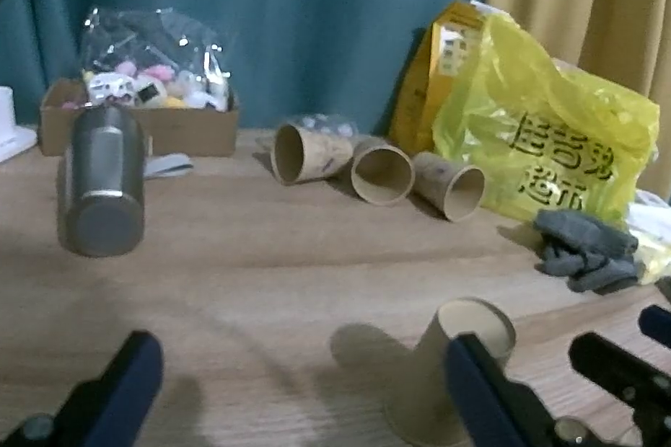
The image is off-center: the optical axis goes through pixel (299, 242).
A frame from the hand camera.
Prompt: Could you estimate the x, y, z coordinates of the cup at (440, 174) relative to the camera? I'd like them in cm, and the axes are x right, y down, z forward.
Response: (16.5, -6.2, 50.3)

